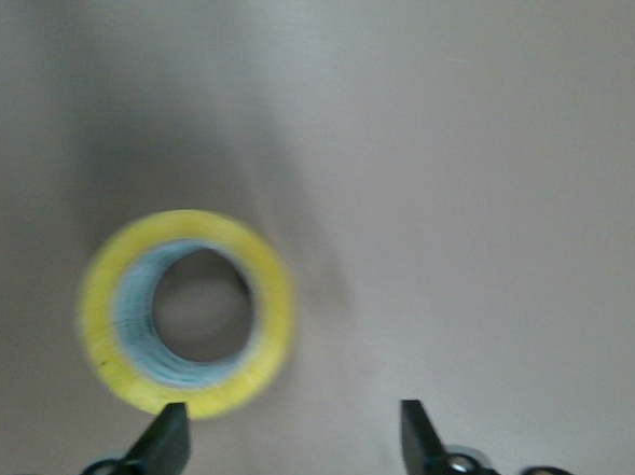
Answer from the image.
How far above or below the gripper's pointing line does the tape sit in the in-hand camera? Report lengths in cm. Answer in a sentence.
=> Seen from the wrist camera, the tape sits off the gripper axis vertically, at 1.5 cm up.
Along the direction of approach, how far does the tape lie ahead of the tips? Report lengths in cm. Answer in a sentence.
=> The approach-axis offset between the TCP and the tape is 9.9 cm.
How far apart sideways are the gripper tips and the tape, and in what direction? Report lengths in cm. Answer in a sentence.
=> Measured sideways from the fingers, the position of the tape is 7.4 cm to the left.
